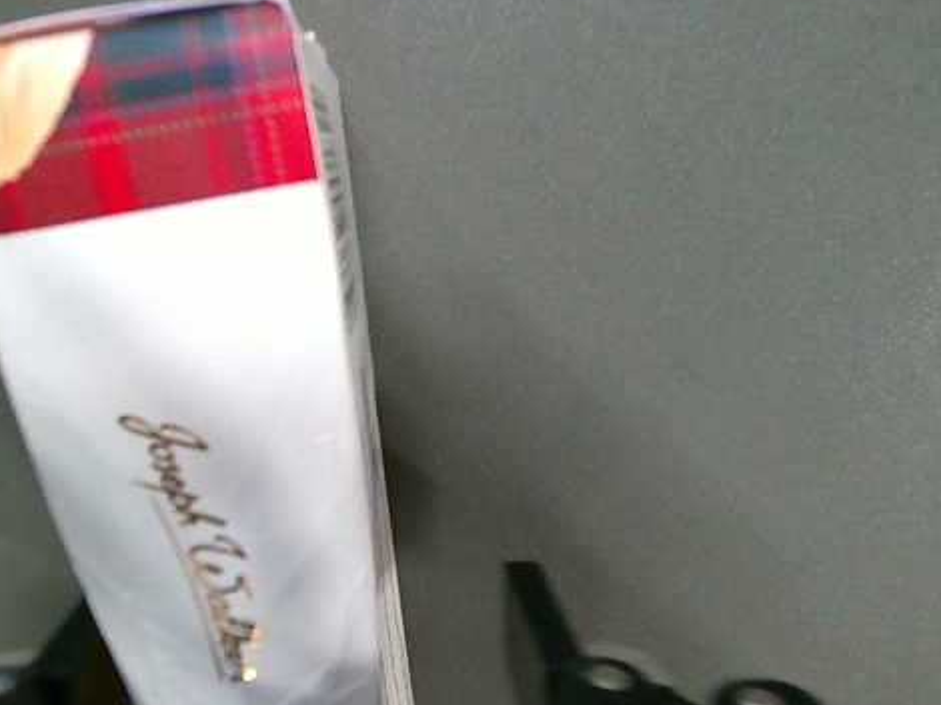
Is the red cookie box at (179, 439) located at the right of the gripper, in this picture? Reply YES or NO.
NO
